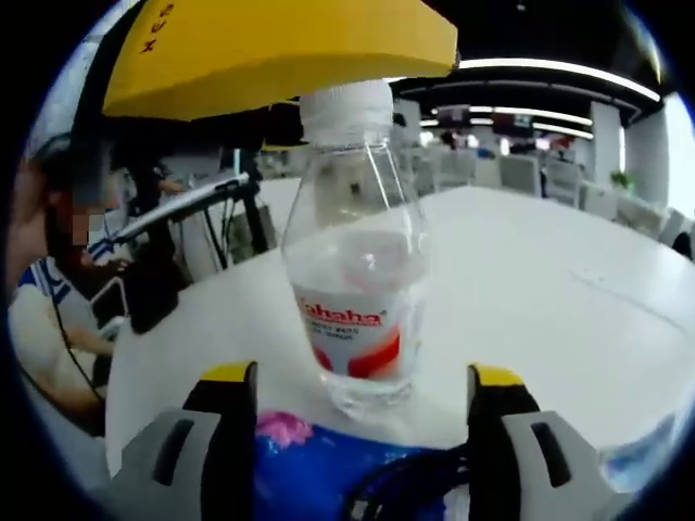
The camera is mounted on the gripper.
Identify whichever of pixel (241, 329) and pixel (394, 250) lies farther from the camera.
pixel (241, 329)
Depth comparison between pixel (526, 342) and the bottle at (353, 293): which is farther?
pixel (526, 342)
Camera-to-pixel (531, 124) range (millimeters)?
1951 millimetres
Would pixel (446, 335) be farther from the viewpoint than pixel (324, 237)? Reply YES or NO.
YES
How much distance separates the camera from pixel (356, 102) (millimeters)?
60 millimetres
